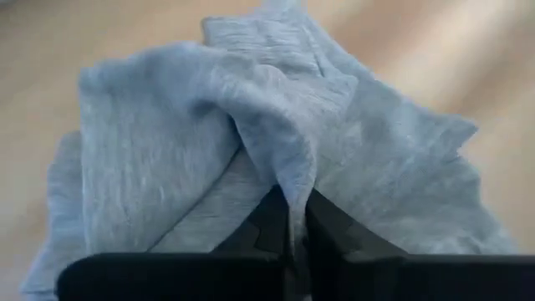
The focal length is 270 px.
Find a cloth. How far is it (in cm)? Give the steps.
Position in the image: (238, 114)
Edge pixels: (54, 161), (463, 119)
Span in pixels = sqrt((463 - 54)**2 + (161 - 119)**2) = 411 px
True span ~ 17.7 cm
Distance = focal length * true span / span in pixels = 270 * 17.7 / 411 = 11.6 cm
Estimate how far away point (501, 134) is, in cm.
12.5
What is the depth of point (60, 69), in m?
0.126
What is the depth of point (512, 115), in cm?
12.7
